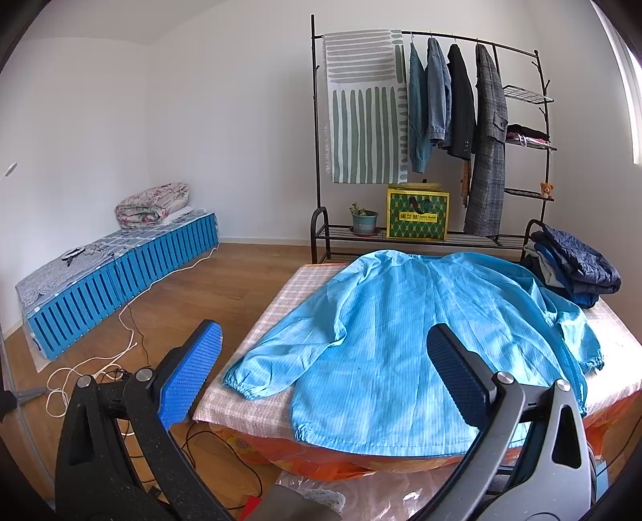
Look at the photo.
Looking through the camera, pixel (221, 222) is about 214 cm away.
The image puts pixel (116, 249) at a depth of 130 cm.
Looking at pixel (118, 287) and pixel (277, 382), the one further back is pixel (118, 287).
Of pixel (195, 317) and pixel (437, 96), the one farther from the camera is pixel (195, 317).
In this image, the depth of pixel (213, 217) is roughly 209 cm.
